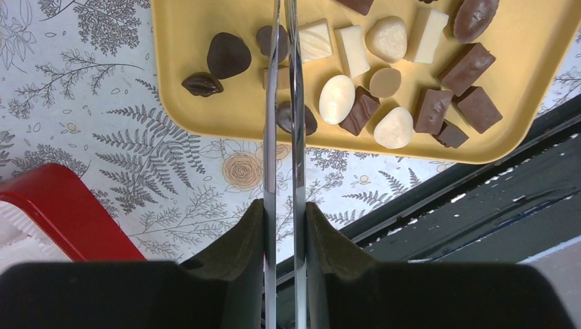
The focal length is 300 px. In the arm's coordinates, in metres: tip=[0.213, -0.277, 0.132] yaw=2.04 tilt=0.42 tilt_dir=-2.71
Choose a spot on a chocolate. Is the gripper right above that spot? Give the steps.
Chocolate: at (475, 59)
Where the gripper would land: (287, 133)
Gap right in the picture ≈ 0.139 m
Gap up in the picture ≈ 0.060 m
Picture right, in the arm's axes = (cos(yaw), sin(yaw)) = (cos(2.04), sin(2.04)) = (-0.452, 0.892)
Picture up, in the arm's axes = (-sin(yaw), cos(yaw)) = (-0.892, -0.452)
Move = gap right × picture right + gap up × picture up = 0.139 × (-0.452, 0.892) + 0.060 × (-0.892, -0.452) = (-0.116, 0.097) m
New position = tip + move = (0.213, -0.277) + (-0.116, 0.097) = (0.097, -0.180) m
Length of the move = √((-0.116)² + 0.097²) = 0.151 m
Lined up (within 0.02 m)? 0.151 ≥ 0.02, so no
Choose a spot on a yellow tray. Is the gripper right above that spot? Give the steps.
Yellow tray: at (529, 34)
Where the gripper would land: (287, 133)
Gap right in the picture ≈ 0.185 m
Gap up in the picture ≈ 0.077 m
Picture right, in the arm's axes = (cos(yaw), sin(yaw)) = (cos(2.04), sin(2.04)) = (-0.452, 0.892)
Picture up, in the arm's axes = (-sin(yaw), cos(yaw)) = (-0.892, -0.452)
Move = gap right × picture right + gap up × picture up = 0.185 × (-0.452, 0.892) + 0.077 × (-0.892, -0.452) = (-0.152, 0.130) m
New position = tip + move = (0.213, -0.277) + (-0.152, 0.130) = (0.061, -0.147) m
Length of the move = √((-0.152)² + 0.130²) = 0.200 m
Lined up (within 0.02 m)? 0.200 ≥ 0.02, so no
